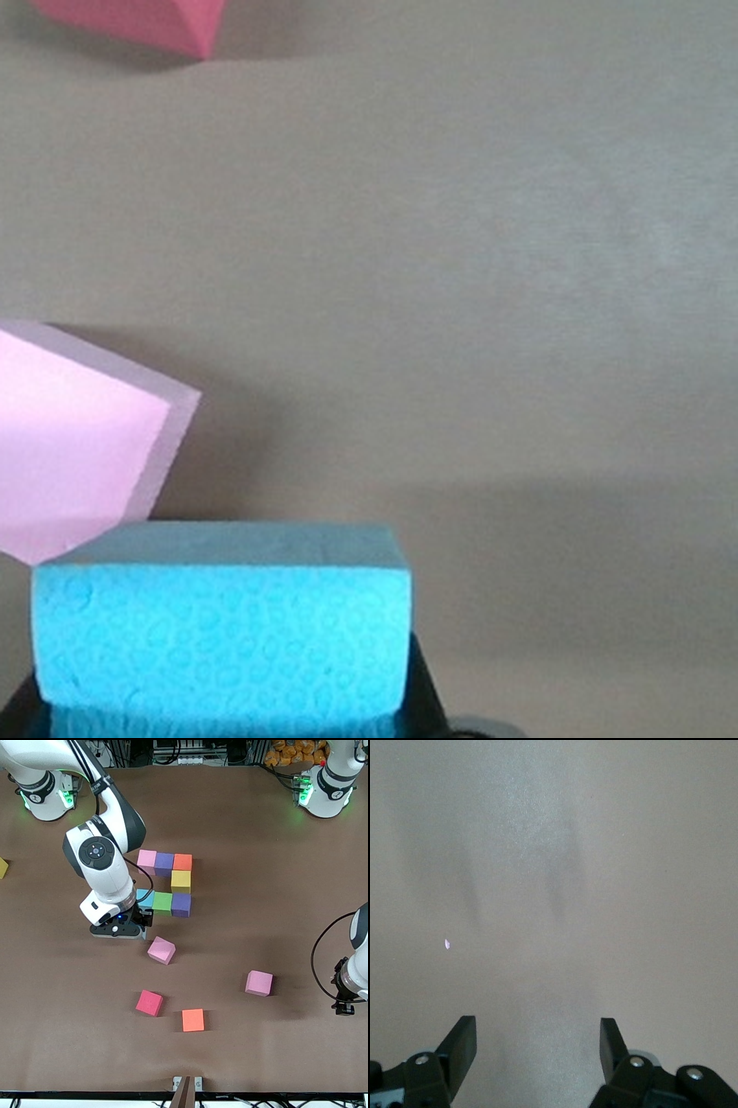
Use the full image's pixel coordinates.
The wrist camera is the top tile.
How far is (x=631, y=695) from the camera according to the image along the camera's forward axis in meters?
0.300

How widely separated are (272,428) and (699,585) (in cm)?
15.5

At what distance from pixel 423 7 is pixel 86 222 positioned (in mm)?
138

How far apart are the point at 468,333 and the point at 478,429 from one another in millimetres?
33

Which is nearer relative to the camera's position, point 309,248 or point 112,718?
point 112,718

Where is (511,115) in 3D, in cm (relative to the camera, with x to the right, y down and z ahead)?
(4.8, -8.7, 29.3)

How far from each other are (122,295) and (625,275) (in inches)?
6.82

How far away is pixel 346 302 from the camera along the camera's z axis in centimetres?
29.3

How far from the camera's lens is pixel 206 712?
0.125 meters

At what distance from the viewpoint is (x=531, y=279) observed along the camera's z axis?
0.295m

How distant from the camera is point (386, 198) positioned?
29.2 centimetres

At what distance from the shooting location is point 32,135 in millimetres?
288

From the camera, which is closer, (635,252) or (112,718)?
(112,718)

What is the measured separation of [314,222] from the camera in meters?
0.292

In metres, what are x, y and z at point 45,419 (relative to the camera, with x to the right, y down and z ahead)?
(-0.092, 0.014, 0.232)

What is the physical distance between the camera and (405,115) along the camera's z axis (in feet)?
0.957
